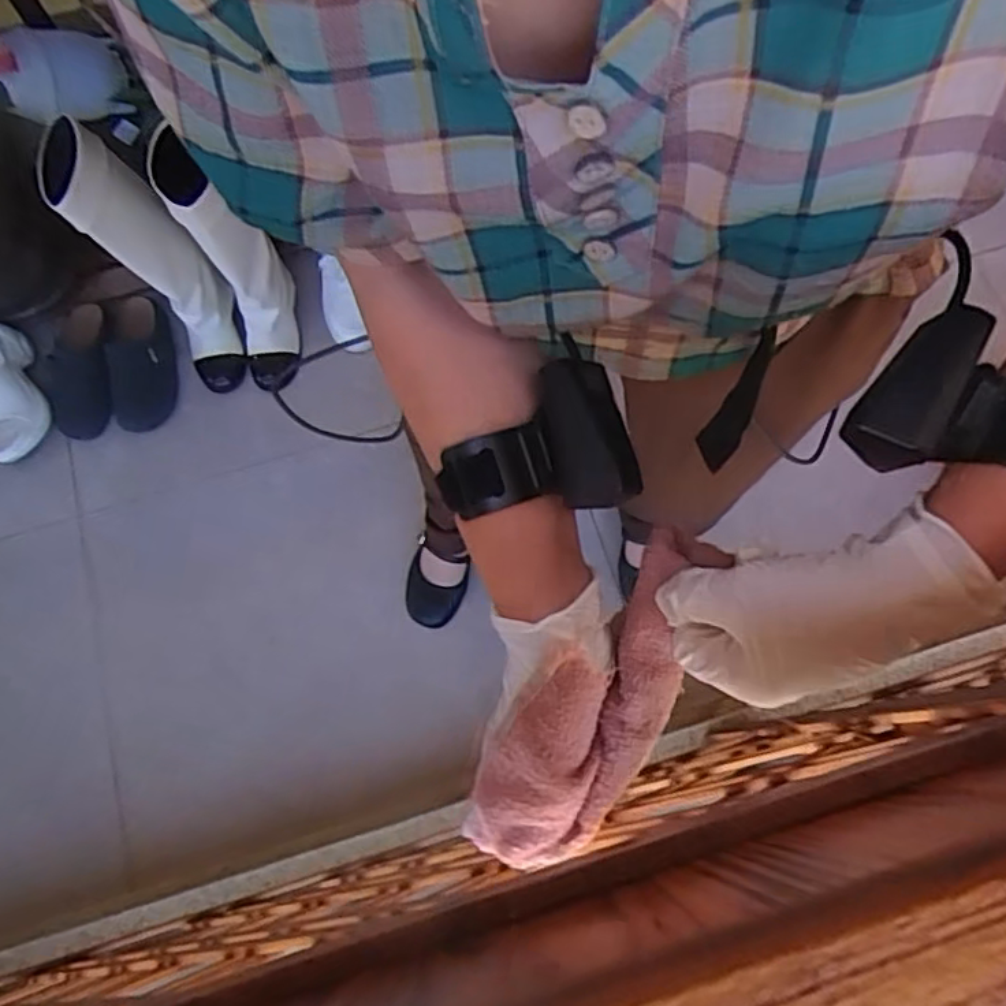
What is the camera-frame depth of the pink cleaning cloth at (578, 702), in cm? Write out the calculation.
Edge pixels: (654, 534), (539, 869)
True span across the view: about 17.3 cm
Span in pixels = sqrt((654 - 539)^2 + (869 - 534)^2) = 354 px
Focal length: about 780 px
Depth = focal length * true span / span in pixels = 780 * 17.3 / 354 = 38.1 cm
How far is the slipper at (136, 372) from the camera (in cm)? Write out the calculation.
Edge pixels: (133, 296), (150, 431)
True span across the view: about 23.5 cm
Span in pixels = sqrt((150 - 133)^2 + (431 - 296)^2) = 136 px
Depth = focal length * true span / span in pixels = 780 * 23.5 / 136 = 134.8 cm
